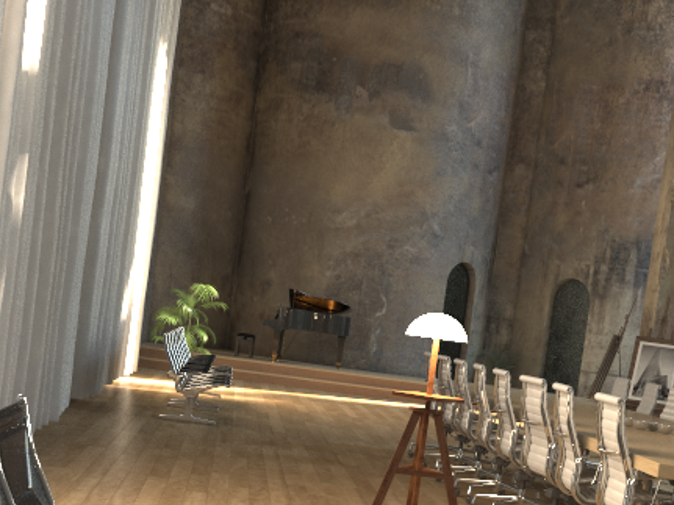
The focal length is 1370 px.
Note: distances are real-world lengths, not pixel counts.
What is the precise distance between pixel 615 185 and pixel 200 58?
8.00 meters

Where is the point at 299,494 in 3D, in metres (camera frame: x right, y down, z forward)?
(-0.26, 1.63, 9.25)

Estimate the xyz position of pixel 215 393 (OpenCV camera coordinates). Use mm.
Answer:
(-1635, 1903, 18755)

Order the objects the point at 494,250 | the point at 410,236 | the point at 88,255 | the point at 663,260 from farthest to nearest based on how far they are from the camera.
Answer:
the point at 494,250, the point at 410,236, the point at 663,260, the point at 88,255

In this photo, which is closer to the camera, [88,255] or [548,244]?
[88,255]

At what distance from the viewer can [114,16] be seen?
14077 millimetres

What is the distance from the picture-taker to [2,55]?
7.96m

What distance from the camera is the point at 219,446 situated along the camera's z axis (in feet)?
38.8

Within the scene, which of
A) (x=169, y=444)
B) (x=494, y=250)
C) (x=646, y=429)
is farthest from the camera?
(x=494, y=250)

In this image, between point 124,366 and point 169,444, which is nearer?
point 169,444

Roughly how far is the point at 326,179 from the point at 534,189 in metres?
4.55

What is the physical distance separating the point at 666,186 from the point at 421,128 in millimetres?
6956

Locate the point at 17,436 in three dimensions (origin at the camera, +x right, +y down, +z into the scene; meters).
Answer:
(-0.94, 0.55, 4.18)

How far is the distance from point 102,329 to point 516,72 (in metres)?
14.6

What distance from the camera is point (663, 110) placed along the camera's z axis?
26218 millimetres

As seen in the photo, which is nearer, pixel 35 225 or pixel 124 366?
pixel 35 225

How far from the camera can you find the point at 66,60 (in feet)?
33.3

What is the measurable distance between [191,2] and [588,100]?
7.60 m

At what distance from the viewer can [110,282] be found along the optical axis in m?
15.0

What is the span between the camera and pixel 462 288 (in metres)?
26.8

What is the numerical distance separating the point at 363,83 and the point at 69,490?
18.3 m

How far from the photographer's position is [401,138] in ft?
84.6

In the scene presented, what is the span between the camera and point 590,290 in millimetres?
26342
